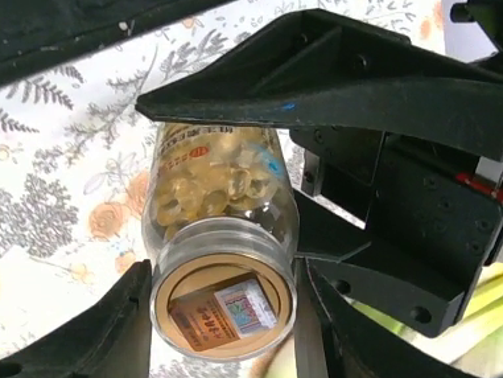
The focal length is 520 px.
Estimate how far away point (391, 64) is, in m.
0.179
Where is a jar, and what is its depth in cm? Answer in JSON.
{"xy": [221, 216], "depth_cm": 15.0}
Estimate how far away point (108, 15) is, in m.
0.363
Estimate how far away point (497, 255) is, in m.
0.194
